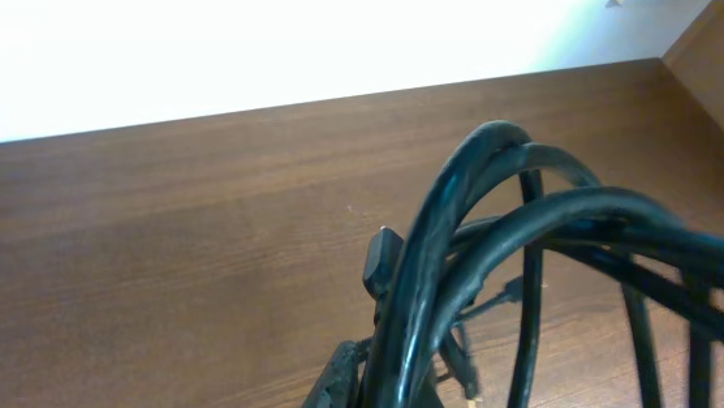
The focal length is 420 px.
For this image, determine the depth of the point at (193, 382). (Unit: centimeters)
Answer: The depth is 43.7 centimeters.
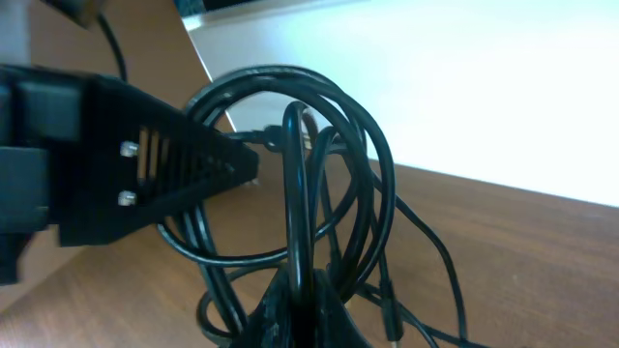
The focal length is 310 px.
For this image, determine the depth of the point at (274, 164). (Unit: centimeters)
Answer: The depth is 89.6 centimeters.
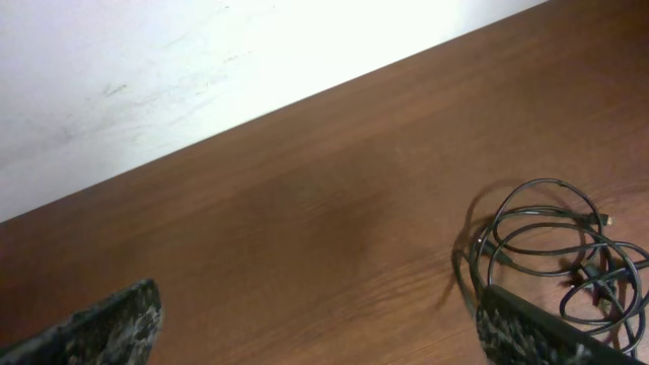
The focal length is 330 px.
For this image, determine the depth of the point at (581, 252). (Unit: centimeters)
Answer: The depth is 45.3 centimeters.
